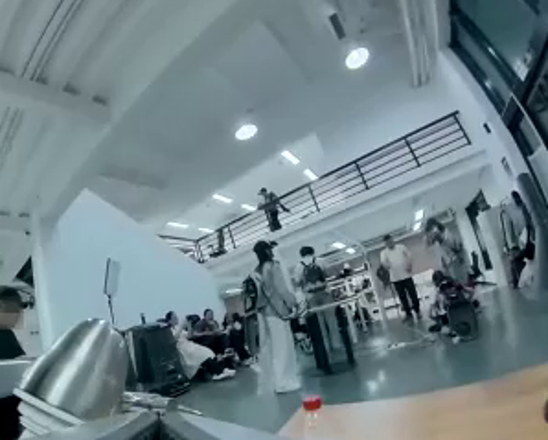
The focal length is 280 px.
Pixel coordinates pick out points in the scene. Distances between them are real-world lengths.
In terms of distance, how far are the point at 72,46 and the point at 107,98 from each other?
0.503 m

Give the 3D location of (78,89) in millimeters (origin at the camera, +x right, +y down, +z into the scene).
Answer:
(-1257, -1002, 1600)

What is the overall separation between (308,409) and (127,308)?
3336 mm

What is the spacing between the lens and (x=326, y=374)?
2.857m

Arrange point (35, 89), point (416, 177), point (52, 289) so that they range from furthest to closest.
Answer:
point (416, 177) > point (52, 289) > point (35, 89)

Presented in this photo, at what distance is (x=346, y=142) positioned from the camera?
5728mm

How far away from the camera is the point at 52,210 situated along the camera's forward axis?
2273mm

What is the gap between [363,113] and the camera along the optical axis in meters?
5.554

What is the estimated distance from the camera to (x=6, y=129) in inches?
58.12

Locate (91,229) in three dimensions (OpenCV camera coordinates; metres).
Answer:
(-2.224, 0.029, 2.963)

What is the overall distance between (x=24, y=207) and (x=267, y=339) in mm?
3029

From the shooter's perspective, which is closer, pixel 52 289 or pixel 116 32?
pixel 116 32

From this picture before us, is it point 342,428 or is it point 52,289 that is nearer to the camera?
point 342,428

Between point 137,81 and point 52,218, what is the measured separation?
1.861 meters

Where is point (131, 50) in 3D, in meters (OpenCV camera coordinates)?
(-0.810, -1.148, 1.577)

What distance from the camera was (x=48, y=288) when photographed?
2182 millimetres

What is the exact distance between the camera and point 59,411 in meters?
0.080

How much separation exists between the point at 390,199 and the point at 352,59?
2407 mm

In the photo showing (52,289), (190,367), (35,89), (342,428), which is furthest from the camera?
(190,367)

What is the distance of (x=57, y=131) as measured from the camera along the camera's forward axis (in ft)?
5.860

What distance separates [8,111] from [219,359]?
3866 mm

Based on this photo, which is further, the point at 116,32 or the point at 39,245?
the point at 39,245

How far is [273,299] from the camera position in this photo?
255.8 cm
